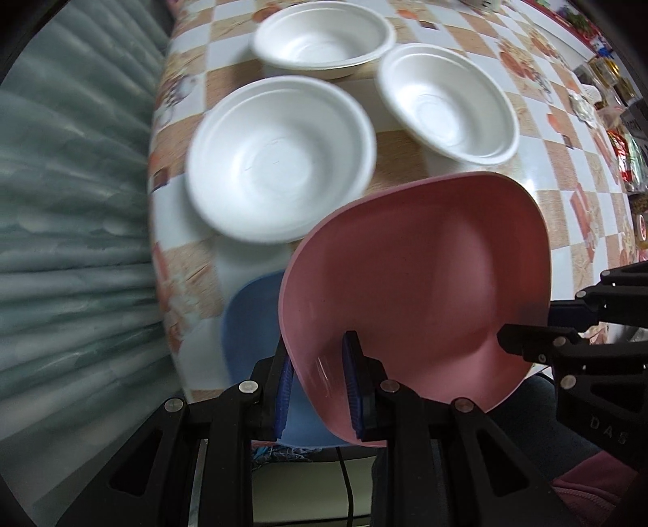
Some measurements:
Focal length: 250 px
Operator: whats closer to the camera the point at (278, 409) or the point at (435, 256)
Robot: point at (278, 409)
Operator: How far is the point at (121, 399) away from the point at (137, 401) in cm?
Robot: 5.0
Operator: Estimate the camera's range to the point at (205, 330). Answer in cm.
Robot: 19.1
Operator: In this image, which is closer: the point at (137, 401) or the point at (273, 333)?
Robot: point at (273, 333)
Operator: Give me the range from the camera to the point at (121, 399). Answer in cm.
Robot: 41.7
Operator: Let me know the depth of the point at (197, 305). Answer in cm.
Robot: 19.0
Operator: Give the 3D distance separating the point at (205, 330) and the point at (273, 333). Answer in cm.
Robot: 6.1
